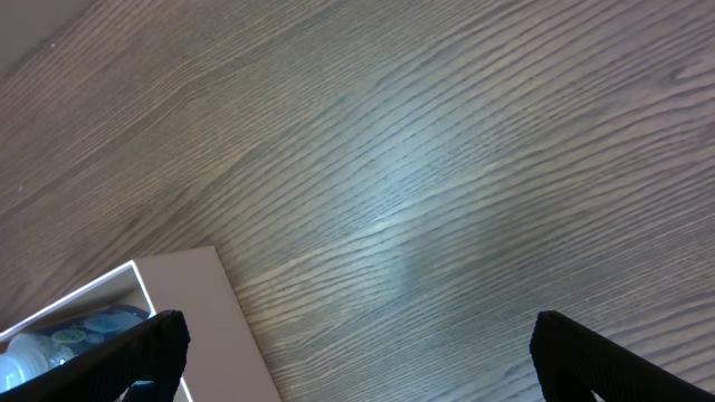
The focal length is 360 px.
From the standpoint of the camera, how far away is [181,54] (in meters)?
0.393

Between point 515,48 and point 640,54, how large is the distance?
0.096 metres

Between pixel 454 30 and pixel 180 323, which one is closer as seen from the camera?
pixel 180 323

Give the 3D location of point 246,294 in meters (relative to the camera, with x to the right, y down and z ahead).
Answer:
(-0.110, 0.096, 0.368)

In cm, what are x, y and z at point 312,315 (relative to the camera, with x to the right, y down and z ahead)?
(-4.1, 11.3, 35.1)

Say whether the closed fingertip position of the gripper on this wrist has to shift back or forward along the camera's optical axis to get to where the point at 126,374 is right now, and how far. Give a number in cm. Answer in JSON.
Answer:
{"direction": "back", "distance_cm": 2.2}

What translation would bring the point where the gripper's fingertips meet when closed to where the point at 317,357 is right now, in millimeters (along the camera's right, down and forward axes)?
(-35, 118, 254)

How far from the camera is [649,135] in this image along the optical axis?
289 millimetres

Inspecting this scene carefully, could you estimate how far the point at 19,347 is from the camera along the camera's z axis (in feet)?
0.946

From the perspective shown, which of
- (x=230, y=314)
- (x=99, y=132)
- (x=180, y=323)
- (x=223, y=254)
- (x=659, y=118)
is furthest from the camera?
(x=99, y=132)

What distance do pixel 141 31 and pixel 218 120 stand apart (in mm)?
147

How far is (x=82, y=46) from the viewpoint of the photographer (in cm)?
42.6

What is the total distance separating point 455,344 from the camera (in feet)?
1.049

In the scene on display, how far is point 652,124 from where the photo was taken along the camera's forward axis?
0.288 metres

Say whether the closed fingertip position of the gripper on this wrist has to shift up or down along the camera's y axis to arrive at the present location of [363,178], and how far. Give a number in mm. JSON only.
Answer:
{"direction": "up", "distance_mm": 55}

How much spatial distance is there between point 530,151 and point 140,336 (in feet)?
1.024

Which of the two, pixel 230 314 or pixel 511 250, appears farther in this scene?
pixel 230 314

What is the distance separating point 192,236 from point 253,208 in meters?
0.077

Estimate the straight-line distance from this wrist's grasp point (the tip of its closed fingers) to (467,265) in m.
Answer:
0.246

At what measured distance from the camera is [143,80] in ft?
1.326

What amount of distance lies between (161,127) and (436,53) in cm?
30.0

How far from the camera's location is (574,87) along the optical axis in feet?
0.992

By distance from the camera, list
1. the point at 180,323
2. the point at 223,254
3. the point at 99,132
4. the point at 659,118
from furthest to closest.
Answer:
1. the point at 99,132
2. the point at 223,254
3. the point at 659,118
4. the point at 180,323

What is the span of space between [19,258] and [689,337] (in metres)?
0.691

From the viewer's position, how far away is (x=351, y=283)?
34.3 centimetres

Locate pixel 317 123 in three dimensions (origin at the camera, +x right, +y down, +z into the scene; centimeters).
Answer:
(-3.6, -7.4, 35.5)

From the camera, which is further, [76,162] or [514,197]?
[76,162]
